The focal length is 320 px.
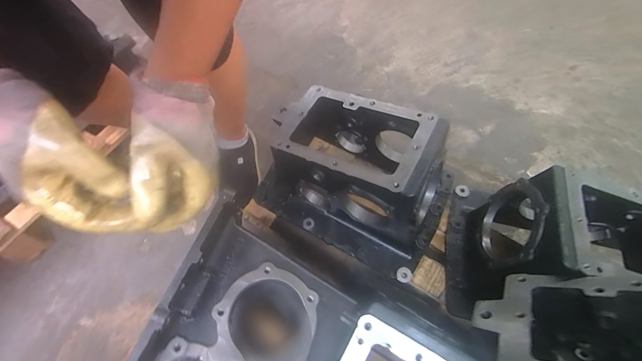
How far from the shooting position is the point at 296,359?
403mm

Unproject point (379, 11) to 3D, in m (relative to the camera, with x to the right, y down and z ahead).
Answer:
(0.227, -0.659, 1.238)

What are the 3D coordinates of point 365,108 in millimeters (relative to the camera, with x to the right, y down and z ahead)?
(82, -133, 584)

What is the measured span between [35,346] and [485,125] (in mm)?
1294

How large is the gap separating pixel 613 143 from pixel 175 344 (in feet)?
3.99

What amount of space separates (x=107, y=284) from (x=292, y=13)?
3.588 ft

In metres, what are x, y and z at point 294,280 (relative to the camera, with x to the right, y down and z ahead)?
(-0.037, 0.141, 0.448)

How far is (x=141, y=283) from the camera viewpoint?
792 millimetres

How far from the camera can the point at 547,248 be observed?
0.45 meters

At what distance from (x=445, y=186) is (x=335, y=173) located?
12.96 inches

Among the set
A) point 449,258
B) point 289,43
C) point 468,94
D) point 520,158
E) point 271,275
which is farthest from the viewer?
point 289,43

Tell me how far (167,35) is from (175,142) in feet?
0.31

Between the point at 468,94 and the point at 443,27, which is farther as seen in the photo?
the point at 443,27

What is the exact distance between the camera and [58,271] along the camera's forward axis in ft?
2.66

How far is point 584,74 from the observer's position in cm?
103.9

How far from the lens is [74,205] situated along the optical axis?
282mm

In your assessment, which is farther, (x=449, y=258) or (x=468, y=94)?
(x=468, y=94)

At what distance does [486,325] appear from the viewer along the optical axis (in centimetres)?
41.1

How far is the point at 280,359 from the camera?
399 millimetres

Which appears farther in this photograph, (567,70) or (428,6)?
(428,6)

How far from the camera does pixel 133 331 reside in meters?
0.74

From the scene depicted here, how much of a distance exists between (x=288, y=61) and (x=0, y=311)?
41.41 inches

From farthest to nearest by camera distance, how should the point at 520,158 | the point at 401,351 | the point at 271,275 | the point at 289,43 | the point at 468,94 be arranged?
the point at 289,43 → the point at 468,94 → the point at 520,158 → the point at 271,275 → the point at 401,351
